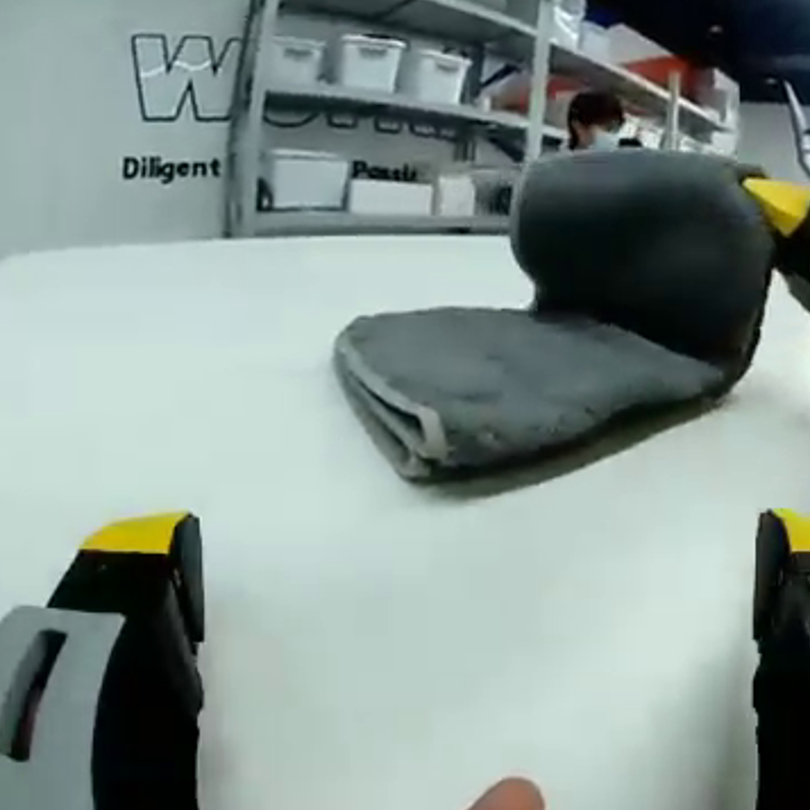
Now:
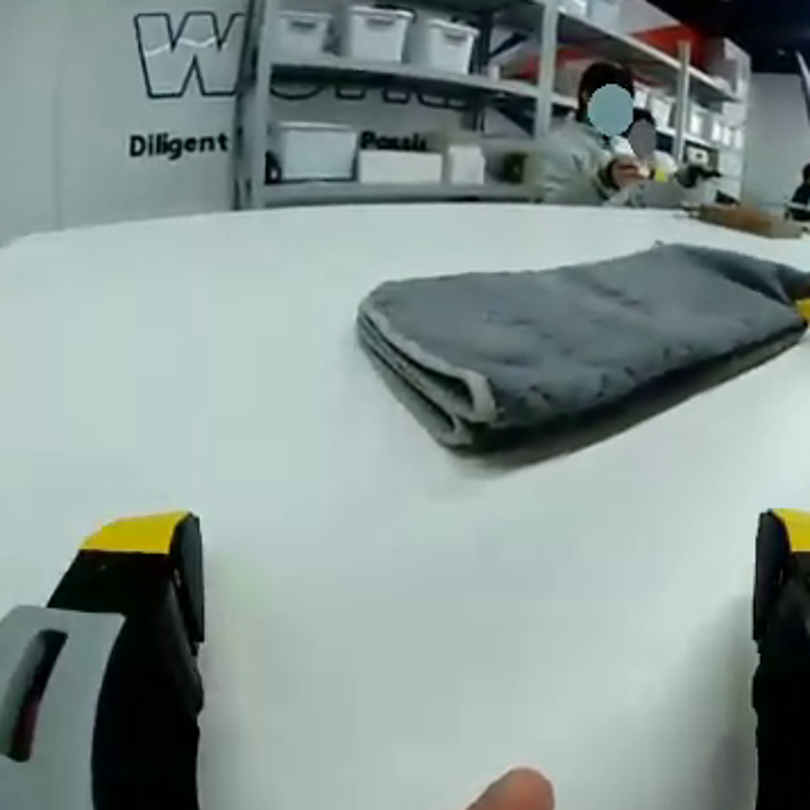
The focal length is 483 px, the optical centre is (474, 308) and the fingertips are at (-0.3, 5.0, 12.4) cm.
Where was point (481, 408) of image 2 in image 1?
[432, 445]
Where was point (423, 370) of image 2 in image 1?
[385, 406]
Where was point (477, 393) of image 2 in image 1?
[429, 431]
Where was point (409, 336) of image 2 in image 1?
[376, 372]
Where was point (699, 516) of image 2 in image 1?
[675, 546]
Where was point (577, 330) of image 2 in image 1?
[542, 366]
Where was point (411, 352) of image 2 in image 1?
[375, 388]
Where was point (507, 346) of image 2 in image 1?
[469, 382]
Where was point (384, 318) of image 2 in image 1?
[355, 353]
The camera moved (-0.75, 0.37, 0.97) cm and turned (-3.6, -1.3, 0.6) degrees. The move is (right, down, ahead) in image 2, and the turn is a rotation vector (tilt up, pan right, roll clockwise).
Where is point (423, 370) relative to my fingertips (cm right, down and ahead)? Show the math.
In image 1: (385, 406)
Lens distortion: too large to triangulate
Depth: about 20.7 cm
Right of the camera = (x - centre x) * depth / focal length = (423 - 474) * 20.7 / 483 = -2.2 cm
Down from the camera = (y - centre y) * depth / focal length = (370 - 308) * 20.7 / 483 = 2.7 cm
Offset = (right, down, depth) - fingertips = (-2.2, 2.7, 20.7) - (-0.3, 5.0, 12.4) = (-1.9, -2.3, 8.3) cm
Between the fingers? no
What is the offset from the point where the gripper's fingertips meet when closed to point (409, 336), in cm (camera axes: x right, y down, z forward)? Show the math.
In image 1: (376, 372)
Lens distortion: too large to triangulate
Depth: about 22.1 cm
Right of the camera = (x - centre x) * depth / focal length = (409 - 474) * 22.1 / 483 = -3.0 cm
Down from the camera = (y - centre y) * depth / focal length = (336 - 308) * 22.1 / 483 = 1.3 cm
Offset = (right, down, depth) - fingertips = (-3.0, 1.3, 22.1) - (-0.3, 5.0, 12.4) = (-2.7, -3.7, 9.7) cm
Between the fingers? no
